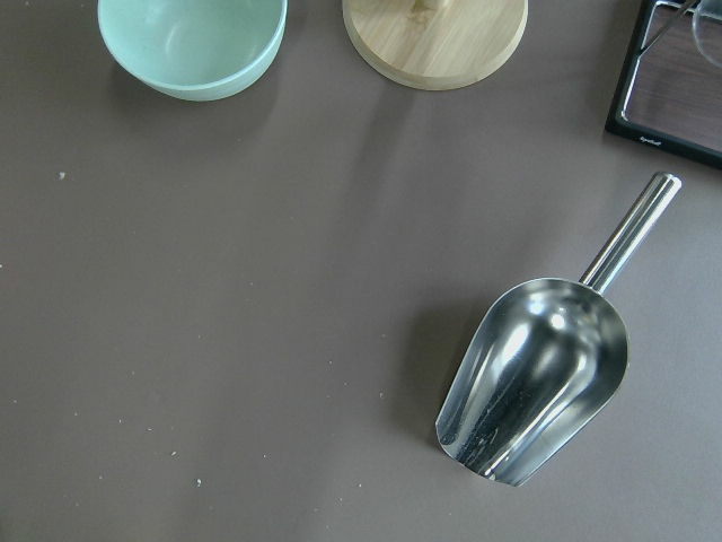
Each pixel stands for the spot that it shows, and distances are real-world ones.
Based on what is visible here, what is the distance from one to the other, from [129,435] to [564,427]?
304 mm

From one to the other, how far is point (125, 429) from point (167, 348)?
6.3 centimetres

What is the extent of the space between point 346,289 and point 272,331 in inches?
2.49

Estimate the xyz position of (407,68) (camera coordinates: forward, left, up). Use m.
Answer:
(0.411, -0.036, 0.158)

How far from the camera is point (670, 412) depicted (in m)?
0.38

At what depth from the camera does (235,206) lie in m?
0.40

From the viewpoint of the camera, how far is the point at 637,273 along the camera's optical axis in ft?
1.29

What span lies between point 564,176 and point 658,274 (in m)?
0.10

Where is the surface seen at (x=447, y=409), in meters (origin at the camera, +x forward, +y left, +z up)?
(0.356, -0.058, -0.096)

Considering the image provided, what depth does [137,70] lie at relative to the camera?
37.3 cm

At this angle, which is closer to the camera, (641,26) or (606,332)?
(606,332)

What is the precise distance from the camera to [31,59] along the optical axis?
42.4cm

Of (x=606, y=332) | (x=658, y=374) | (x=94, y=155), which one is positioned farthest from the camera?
(x=94, y=155)

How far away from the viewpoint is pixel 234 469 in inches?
14.53

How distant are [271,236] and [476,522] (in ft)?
0.83

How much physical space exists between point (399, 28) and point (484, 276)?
8.18 inches

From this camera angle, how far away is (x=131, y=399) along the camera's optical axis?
0.38 m

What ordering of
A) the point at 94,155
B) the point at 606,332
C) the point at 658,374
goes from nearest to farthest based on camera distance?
1. the point at 606,332
2. the point at 658,374
3. the point at 94,155

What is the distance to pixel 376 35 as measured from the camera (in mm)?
416

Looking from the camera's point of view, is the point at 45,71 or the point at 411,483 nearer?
the point at 411,483

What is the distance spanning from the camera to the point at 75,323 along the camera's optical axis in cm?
38.7

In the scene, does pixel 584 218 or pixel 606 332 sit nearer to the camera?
pixel 606 332

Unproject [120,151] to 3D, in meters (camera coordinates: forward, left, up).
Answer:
(0.410, 0.191, 0.092)
